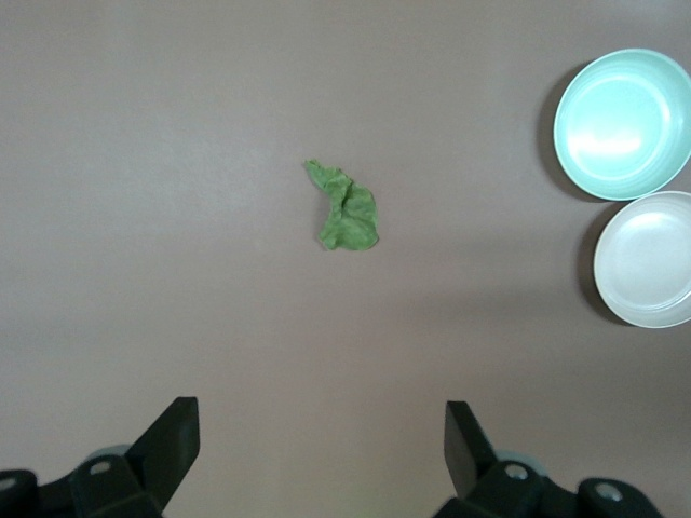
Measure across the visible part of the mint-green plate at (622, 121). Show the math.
Real size ~ 19.9 cm
Edge pixels: (622, 50), (622, 200)
Size in the image = 200 - 50 = 150 px
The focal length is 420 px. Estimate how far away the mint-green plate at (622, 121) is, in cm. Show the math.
Depth = focal length * real size / size in the image = 420 * 19.9 / 150 = 55.7 cm
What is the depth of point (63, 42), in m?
0.57
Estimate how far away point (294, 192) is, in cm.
60.1
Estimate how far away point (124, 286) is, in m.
0.62
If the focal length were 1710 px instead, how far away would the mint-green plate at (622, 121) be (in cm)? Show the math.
Depth = focal length * real size / size in the image = 1710 * 19.9 / 150 = 226.9 cm
